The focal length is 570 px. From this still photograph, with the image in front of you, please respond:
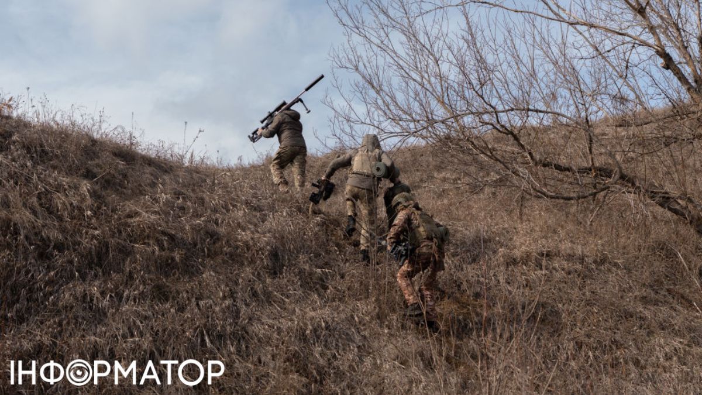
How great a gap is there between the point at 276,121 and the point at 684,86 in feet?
19.6

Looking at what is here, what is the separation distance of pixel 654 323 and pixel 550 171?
264 cm

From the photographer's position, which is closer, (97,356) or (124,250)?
(97,356)

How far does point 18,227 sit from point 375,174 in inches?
161

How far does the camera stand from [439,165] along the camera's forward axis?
1212 cm

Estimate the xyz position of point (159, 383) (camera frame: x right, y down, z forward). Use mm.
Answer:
(-1669, 1615, 4930)

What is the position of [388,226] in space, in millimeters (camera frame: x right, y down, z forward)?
(491, 381, 7363)

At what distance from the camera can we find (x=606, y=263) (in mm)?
7914

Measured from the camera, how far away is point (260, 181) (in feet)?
29.6

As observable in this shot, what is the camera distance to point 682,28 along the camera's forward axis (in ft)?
25.7

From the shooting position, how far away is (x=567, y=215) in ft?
30.3

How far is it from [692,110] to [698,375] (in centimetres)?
373

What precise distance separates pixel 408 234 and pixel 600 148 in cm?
345

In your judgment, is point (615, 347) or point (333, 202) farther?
point (333, 202)

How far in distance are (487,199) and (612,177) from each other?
280 cm

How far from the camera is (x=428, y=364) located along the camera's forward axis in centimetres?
567

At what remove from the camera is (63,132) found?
779 centimetres

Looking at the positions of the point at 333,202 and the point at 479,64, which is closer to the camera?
the point at 479,64

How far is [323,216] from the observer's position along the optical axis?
8164 mm

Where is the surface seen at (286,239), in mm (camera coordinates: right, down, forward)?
(-809, 525, 7148)

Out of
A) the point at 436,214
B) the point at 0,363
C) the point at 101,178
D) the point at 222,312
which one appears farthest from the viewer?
the point at 436,214

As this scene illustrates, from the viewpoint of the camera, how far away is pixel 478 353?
3662mm

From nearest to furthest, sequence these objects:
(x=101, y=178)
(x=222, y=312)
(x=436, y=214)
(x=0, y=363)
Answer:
(x=0, y=363), (x=222, y=312), (x=101, y=178), (x=436, y=214)
